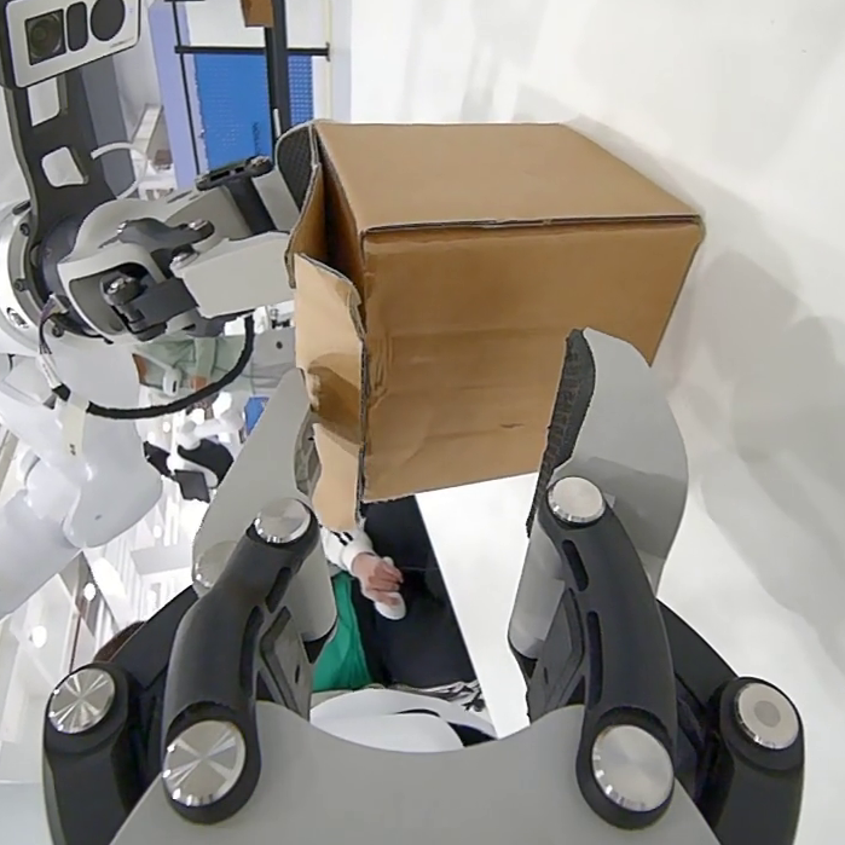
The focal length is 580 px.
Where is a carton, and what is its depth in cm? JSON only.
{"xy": [488, 316], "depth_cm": 13.0}
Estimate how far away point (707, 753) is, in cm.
6.6
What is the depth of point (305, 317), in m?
0.131
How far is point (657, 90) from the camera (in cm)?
14.3
